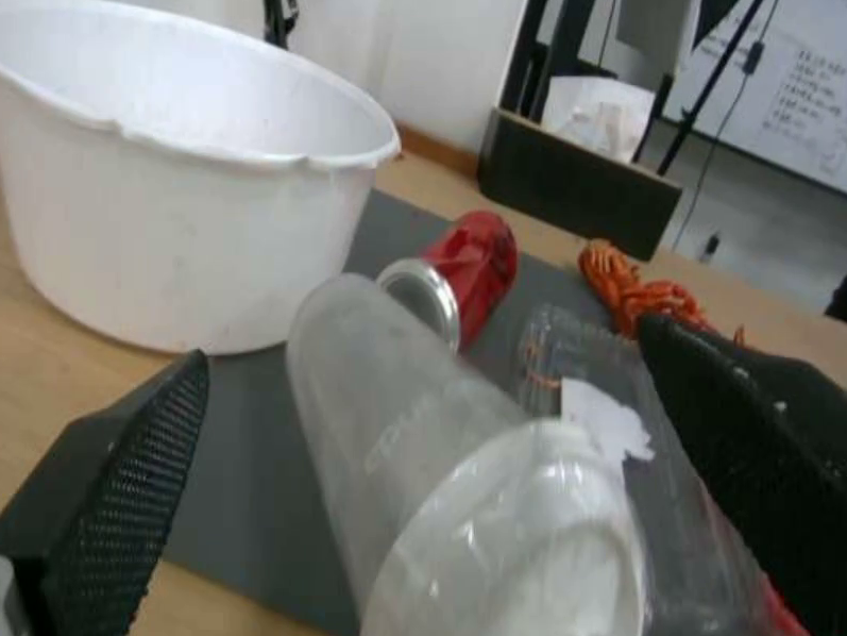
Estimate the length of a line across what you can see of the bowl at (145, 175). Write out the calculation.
True size ≈ 20.7 cm
Edges: (94, 329), (197, 21)
Size in pixels = sqrt((197 - 94)^2 + (329 - 21)^2) = 325 px
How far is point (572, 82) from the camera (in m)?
0.66
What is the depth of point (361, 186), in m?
0.26
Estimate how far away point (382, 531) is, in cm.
13.8
